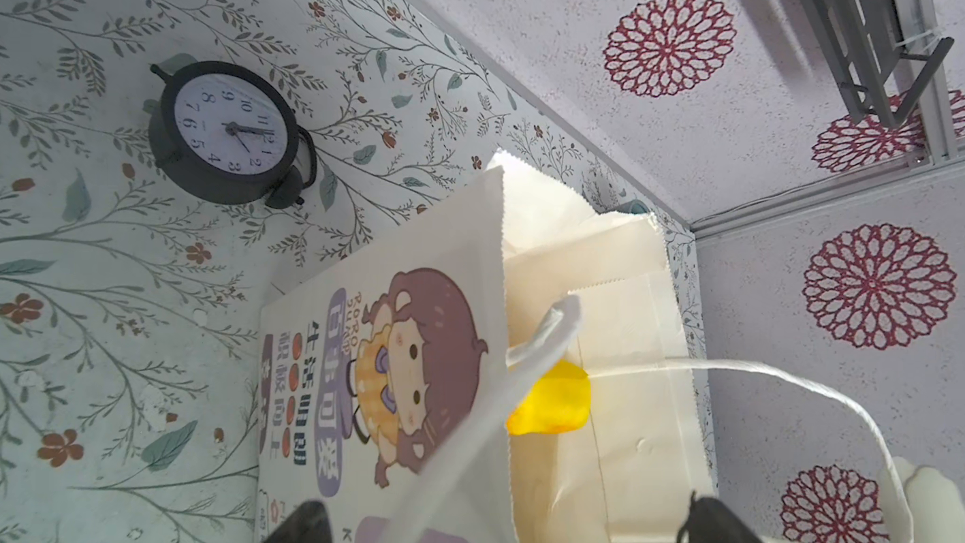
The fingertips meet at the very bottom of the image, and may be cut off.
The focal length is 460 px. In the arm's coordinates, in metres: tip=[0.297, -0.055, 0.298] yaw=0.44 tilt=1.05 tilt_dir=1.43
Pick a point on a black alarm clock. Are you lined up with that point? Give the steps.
Black alarm clock: at (225, 133)
Going straight down, the gripper lands at: (196, 471)
Gap right in the image ≈ -0.030 m (measured in the arm's xy plane; from this camera angle, the point appears right of the landing spot)
Gap up in the image ≈ 0.210 m
Image right, in the arm's axes = (cos(yaw), sin(yaw)) = (cos(0.44), sin(0.44)) = (0.905, 0.426)
Image up, in the arm's axes = (-sin(yaw), cos(yaw)) = (-0.426, 0.905)
Move = gap right × image right + gap up × image up = -0.030 × (0.905, 0.426) + 0.210 × (-0.426, 0.905) = (-0.117, 0.177) m
Target = tip + move = (0.297, -0.055) + (-0.117, 0.177) = (0.180, 0.122) m
Length of the move = √((-0.117)² + 0.177²) = 0.212 m
Lined up (within 0.02 m)? 0.212 ≥ 0.02, so no
